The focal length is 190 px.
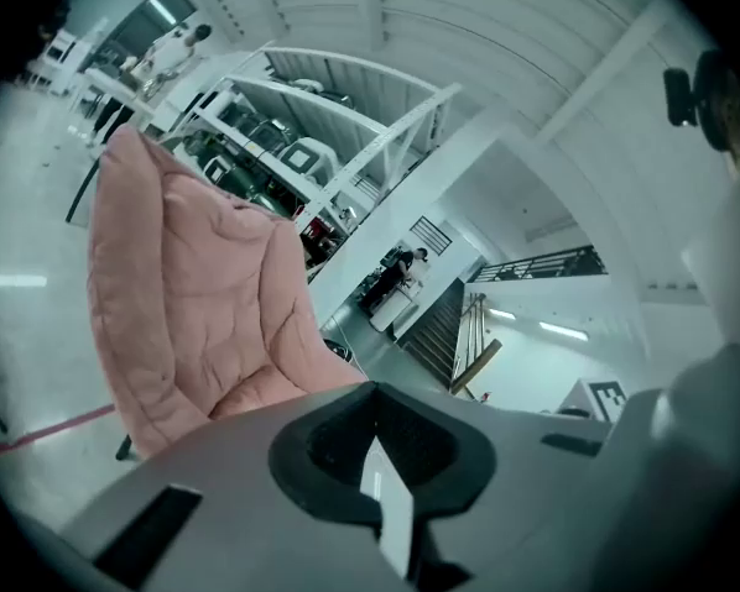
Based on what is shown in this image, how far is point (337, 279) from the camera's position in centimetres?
120.2

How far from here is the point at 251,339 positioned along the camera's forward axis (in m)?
0.530

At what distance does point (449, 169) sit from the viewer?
1125 millimetres

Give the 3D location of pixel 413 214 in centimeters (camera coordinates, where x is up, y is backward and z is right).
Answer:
(55.2, -117.9, 29.5)

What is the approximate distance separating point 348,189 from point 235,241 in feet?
20.164

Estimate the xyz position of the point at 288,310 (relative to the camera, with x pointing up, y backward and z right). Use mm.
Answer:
(-53, -633, -287)

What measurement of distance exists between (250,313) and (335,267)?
2.352ft

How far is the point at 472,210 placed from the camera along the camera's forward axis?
5413 millimetres

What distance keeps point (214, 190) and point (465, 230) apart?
691.2 centimetres

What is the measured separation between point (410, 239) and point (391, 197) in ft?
18.321

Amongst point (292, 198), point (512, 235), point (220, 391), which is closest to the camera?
point (220, 391)

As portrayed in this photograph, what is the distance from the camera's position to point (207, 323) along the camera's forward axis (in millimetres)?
359

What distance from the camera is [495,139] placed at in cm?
109.4

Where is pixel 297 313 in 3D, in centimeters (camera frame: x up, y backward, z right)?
(-6.3, -65.2, -26.2)

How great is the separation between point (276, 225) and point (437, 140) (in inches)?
50.24

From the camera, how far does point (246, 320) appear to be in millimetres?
507

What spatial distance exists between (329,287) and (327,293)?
0.146ft

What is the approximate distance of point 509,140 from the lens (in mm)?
1126

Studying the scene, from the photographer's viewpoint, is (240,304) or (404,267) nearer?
(240,304)

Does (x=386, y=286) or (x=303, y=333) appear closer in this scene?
(x=303, y=333)

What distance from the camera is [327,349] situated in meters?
0.701

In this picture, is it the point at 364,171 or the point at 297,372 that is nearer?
the point at 297,372

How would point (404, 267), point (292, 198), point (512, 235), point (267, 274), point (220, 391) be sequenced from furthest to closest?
point (512, 235) > point (404, 267) > point (292, 198) > point (267, 274) > point (220, 391)
